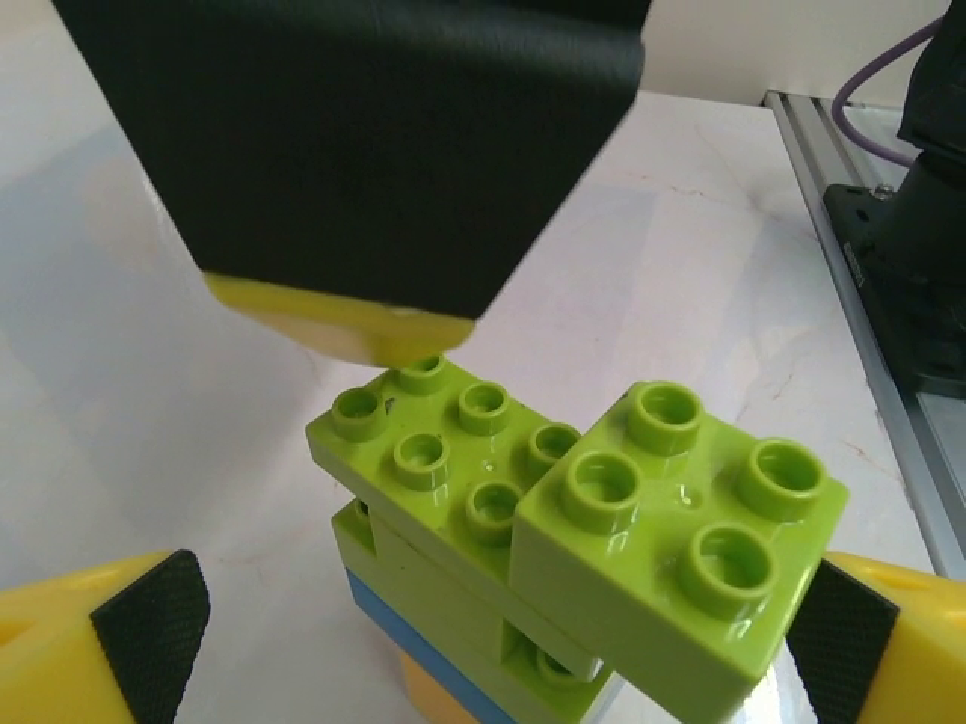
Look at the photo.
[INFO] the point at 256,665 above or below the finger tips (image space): below
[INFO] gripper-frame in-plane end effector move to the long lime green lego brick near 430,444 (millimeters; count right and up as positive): (-10, 18)
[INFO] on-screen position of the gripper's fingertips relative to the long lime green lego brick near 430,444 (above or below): below
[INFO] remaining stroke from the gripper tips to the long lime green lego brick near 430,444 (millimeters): 11
